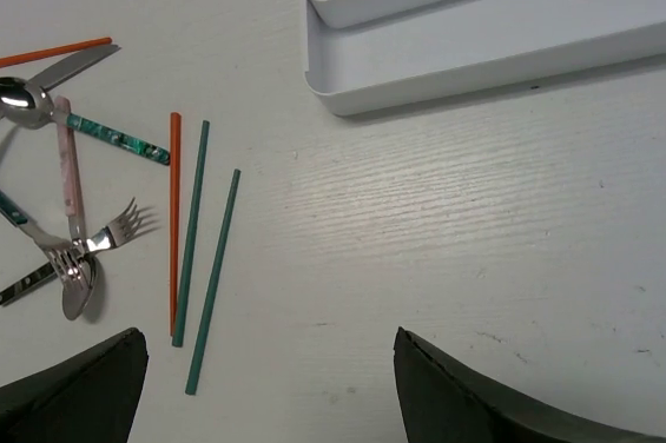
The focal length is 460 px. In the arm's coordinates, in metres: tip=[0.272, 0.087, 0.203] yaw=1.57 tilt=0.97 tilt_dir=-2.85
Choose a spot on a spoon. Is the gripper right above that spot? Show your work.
Spoon: at (22, 101)
Spot straight below the gripper: (385, 317)
Error right in the image ≈ -0.337 m
Error up in the image ≈ 0.196 m
Image right, in the arm's axes = (cos(yaw), sin(yaw)) = (cos(1.57), sin(1.57)) = (0.001, 1.000)
Image up, in the arm's axes = (-sin(yaw), cos(yaw)) = (-1.000, 0.001)
Move = error right × image right + error up × image up = -0.337 × (0.001, 1.000) + 0.196 × (-1.000, 0.001) = (-0.196, -0.337) m
New position = tip + move = (0.272, 0.087) + (-0.196, -0.337) = (0.076, -0.250) m
Distance to move = √((-0.196)² + (-0.337)²) = 0.390 m
Lined up (within 0.02 m)? 0.390 ≥ 0.02, so no
